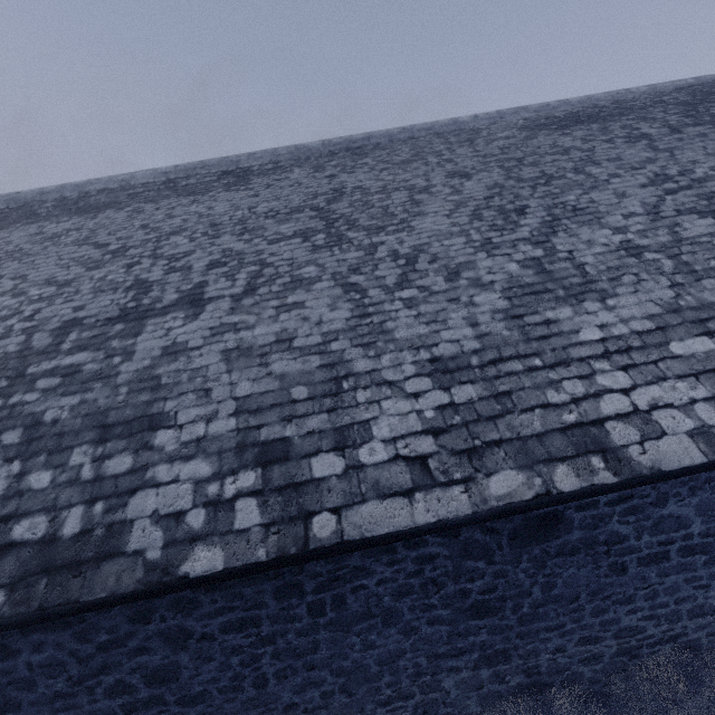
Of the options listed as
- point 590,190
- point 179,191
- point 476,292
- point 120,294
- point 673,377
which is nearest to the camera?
point 673,377

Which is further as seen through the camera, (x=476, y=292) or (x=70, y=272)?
(x=70, y=272)

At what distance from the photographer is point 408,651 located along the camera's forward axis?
3.88m

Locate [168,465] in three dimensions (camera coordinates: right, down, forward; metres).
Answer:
(-2.14, 1.22, 4.04)

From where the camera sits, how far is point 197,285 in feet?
19.7

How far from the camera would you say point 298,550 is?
339cm

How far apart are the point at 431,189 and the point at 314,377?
16.4 feet

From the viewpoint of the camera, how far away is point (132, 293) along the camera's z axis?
239 inches

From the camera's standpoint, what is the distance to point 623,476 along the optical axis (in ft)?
11.7

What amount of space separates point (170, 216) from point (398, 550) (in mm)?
7828

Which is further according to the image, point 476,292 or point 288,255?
point 288,255

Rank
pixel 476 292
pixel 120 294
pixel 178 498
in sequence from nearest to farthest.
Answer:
pixel 178 498 < pixel 476 292 < pixel 120 294

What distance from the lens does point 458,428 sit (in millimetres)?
4035

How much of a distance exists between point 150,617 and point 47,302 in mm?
5468

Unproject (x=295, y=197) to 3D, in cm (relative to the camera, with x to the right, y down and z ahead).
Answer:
(-133, -344, 767)

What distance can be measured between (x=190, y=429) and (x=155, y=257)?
4.07 m

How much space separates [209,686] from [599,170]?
1011cm

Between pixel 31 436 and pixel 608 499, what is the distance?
6.72 metres

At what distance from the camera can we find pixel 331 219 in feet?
22.7

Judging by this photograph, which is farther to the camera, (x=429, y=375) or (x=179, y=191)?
(x=179, y=191)

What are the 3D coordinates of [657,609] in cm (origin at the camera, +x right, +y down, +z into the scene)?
(342, 287, 407)

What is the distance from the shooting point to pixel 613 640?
13.4 feet

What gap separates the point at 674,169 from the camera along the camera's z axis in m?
6.88
